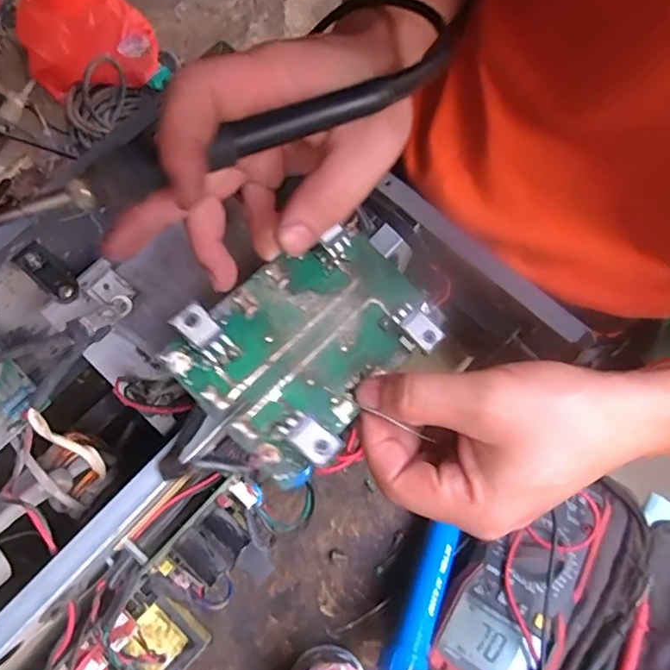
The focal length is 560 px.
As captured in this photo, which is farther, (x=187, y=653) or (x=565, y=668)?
(x=565, y=668)

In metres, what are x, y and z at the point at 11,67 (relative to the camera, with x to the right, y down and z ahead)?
(-0.872, -0.718, 1.483)

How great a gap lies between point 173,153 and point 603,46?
20.7 cm

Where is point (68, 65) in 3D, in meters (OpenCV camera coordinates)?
(-0.648, -0.653, 1.345)

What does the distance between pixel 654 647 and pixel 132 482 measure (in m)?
0.434

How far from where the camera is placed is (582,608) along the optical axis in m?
0.446

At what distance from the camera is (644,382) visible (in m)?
0.247

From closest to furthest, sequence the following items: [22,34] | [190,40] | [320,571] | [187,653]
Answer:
[187,653] < [320,571] < [22,34] < [190,40]

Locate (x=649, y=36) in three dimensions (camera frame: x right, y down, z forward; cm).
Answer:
(13.4, -12.7, 25.4)

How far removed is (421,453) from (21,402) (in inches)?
9.04

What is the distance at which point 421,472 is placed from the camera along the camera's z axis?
254mm

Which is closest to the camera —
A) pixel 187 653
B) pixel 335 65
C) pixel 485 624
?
pixel 335 65

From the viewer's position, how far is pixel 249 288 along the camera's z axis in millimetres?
276

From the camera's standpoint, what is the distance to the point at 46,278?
1.184ft

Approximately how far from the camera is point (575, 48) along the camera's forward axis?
0.934 ft

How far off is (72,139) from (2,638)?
1358mm

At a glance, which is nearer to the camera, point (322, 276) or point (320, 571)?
point (322, 276)

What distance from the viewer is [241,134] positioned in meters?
0.223

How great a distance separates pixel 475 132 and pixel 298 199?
181 mm

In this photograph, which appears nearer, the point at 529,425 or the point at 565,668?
the point at 529,425

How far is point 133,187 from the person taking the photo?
0.720ft

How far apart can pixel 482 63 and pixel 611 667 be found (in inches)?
17.54

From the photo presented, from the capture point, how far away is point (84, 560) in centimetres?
27.3
